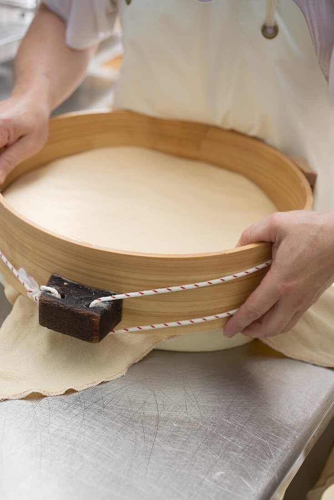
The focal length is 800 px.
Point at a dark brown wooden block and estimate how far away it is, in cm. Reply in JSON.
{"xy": [78, 310], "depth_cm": 90.1}
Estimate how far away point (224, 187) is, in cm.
124.1
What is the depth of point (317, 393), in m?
1.003
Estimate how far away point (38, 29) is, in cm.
128.0
